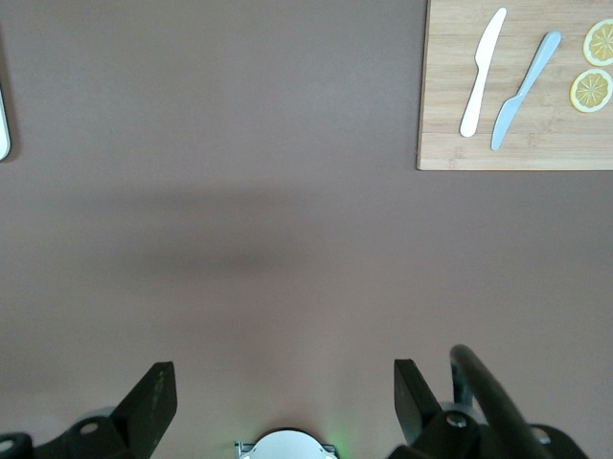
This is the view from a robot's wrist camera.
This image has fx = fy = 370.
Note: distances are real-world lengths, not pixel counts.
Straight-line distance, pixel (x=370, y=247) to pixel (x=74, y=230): 0.474 m.
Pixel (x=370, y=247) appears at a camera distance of 0.596 m.
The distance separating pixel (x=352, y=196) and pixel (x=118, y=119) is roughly 0.370 m.
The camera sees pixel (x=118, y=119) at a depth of 0.546 m.
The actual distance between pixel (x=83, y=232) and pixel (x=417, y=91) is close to 0.560 m.
